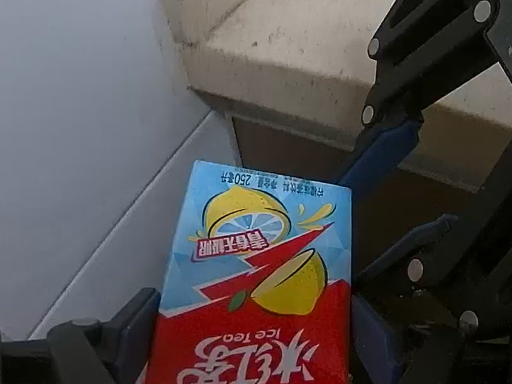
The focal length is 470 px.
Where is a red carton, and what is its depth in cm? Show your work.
Position in the image: (250, 348)
Endpoints: (161, 300), (348, 315)
Size in the image = sqrt((348 - 161)^2 + (315 - 300)^2) = 188 px
Actual size: about 4.8 cm
Distance from the camera = focal length * actual size / size in the image = 470 * 4.8 / 188 = 12.0 cm
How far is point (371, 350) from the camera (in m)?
0.108
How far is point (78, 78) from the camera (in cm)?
19.9
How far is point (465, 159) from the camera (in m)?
0.188
